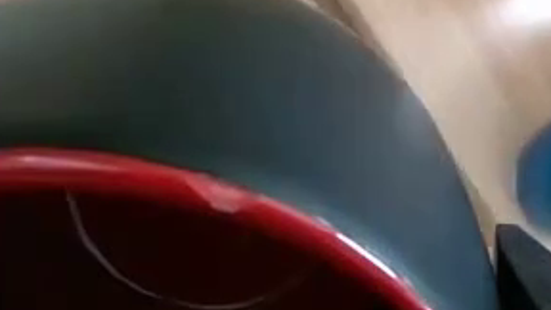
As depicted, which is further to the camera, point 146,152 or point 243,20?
point 243,20

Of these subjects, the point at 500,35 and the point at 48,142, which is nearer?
the point at 48,142

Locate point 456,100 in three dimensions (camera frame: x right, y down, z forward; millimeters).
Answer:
(86, -26, 286)

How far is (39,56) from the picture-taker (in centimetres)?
7.2

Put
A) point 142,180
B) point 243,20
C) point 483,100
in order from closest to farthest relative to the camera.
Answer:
point 142,180 < point 243,20 < point 483,100

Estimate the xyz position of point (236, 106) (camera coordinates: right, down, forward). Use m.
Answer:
(-0.004, -0.005, 0.069)

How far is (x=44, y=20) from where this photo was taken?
0.265ft

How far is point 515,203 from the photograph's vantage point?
0.948ft

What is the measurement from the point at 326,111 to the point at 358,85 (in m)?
0.013

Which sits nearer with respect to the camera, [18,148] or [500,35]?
[18,148]

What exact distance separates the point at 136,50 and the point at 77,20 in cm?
1.1

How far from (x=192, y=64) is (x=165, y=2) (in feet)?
0.055

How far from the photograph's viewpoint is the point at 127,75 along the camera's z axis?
69 millimetres

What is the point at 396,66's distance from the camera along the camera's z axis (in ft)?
0.915

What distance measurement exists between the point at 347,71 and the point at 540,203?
0.702 ft

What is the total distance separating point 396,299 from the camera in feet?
0.199

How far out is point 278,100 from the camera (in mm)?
72

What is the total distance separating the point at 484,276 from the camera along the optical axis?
7.9 centimetres

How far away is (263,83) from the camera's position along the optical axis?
2.93 inches

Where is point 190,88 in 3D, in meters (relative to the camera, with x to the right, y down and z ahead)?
(-0.008, -0.007, 0.069)

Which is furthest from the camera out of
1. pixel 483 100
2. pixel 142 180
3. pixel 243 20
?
pixel 483 100

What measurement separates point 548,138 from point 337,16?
0.403 feet
